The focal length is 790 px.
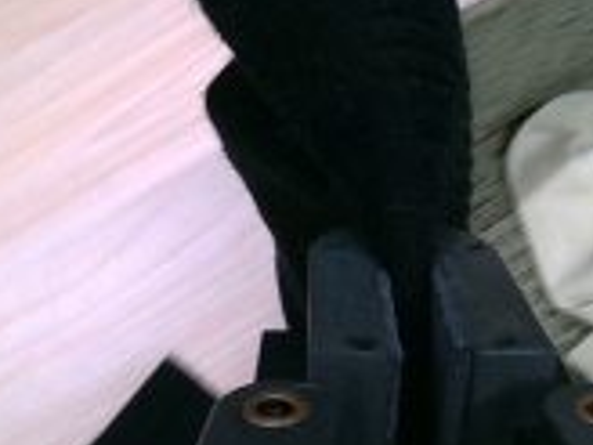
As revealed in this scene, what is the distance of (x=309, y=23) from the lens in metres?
0.094

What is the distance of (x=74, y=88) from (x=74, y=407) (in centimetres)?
15.2

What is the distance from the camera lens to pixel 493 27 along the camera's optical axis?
278 mm

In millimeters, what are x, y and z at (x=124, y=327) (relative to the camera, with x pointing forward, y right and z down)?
(352, -76, 47)

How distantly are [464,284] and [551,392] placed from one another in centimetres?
2.1

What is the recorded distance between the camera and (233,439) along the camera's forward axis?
7.0 cm

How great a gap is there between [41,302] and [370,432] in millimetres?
299

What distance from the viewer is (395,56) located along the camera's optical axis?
9.3 centimetres

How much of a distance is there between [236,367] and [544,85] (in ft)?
0.643

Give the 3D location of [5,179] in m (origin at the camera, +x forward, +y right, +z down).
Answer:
(0.374, -0.135, -0.019)

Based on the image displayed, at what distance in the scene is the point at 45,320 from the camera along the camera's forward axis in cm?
35.3

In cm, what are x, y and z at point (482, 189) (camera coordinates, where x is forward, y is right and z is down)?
(36.2, 8.7, -1.5)

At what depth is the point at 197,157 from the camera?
377mm

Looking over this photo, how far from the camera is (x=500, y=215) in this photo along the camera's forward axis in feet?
1.175

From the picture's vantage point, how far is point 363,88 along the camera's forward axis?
92mm

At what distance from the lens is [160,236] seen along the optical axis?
0.364m

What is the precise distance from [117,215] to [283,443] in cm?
31.0

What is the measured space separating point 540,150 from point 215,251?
15.7 centimetres
